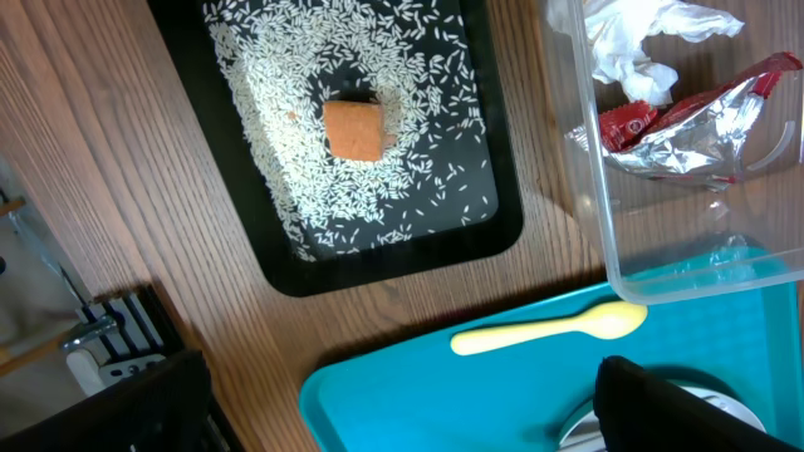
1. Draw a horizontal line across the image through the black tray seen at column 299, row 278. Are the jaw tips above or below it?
Below.
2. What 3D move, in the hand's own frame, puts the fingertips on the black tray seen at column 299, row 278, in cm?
Left by 8.0 cm / down by 10.2 cm / forward by 19.5 cm.
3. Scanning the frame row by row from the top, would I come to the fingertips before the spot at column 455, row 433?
Yes.
